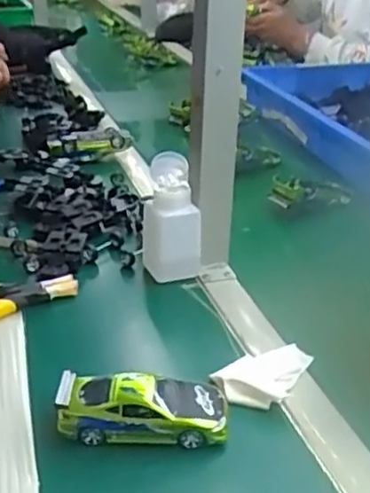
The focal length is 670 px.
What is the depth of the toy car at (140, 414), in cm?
52.7
